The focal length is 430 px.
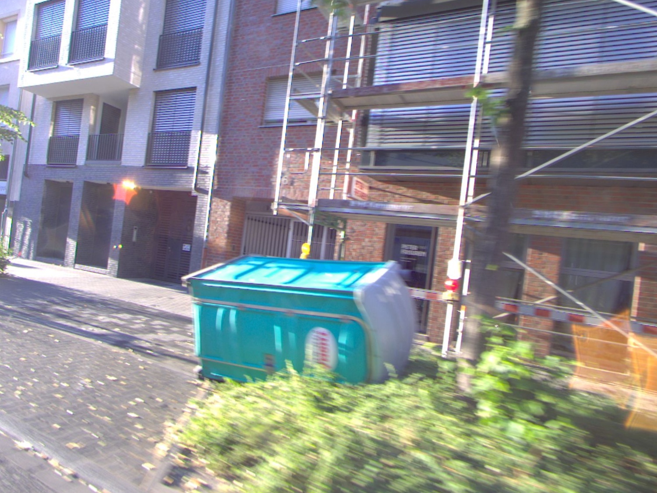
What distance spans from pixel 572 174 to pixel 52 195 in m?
16.2

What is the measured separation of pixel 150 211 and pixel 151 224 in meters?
0.39

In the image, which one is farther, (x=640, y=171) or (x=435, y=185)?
(x=435, y=185)

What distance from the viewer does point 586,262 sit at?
27.6ft

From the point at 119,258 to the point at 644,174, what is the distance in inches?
506

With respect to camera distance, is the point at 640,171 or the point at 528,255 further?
the point at 528,255

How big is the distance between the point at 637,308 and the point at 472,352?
2.70 m

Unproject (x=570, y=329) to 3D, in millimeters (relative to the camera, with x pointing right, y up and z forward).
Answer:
(4454, -1479, 8345)

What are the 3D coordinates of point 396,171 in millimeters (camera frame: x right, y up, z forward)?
(1282, 1378, 8407)

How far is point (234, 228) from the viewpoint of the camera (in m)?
11.5

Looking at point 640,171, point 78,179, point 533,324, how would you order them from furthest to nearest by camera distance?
point 78,179, point 533,324, point 640,171

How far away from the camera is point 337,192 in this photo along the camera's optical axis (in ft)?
32.7

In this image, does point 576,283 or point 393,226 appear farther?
point 393,226

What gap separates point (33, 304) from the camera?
24.5ft

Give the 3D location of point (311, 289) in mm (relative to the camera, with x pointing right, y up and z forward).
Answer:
(-157, -380, 3915)

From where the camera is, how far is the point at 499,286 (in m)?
3.34

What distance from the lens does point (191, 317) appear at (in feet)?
27.3

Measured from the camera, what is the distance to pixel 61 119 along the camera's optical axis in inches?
584

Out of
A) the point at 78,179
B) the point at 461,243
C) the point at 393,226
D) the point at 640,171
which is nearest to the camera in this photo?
the point at 640,171

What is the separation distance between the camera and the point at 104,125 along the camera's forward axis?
48.0 ft

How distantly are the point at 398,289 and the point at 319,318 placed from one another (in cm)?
87

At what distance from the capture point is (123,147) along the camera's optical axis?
518 inches

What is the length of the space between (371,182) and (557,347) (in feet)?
17.2
